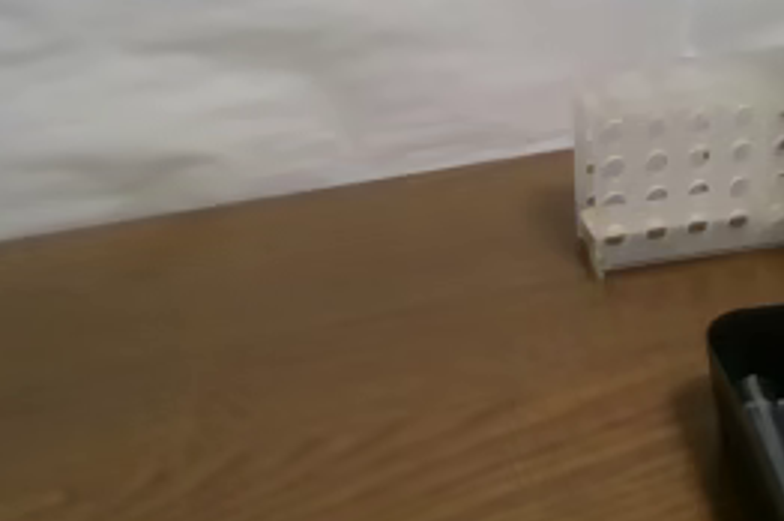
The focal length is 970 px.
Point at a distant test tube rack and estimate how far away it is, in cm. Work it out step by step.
Location: (758, 172)
Opposite edges: (744, 51), (770, 247)
Span in the image = √((770 - 744)² + (247 - 51)²) = 198 px
Actual span ≈ 10.4 cm
Distance = focal length × actual span / span in the image = 970 × 10.4 / 198 = 50.9 cm
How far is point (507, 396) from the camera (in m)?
0.428
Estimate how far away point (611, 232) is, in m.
0.499
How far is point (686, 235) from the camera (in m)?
0.507
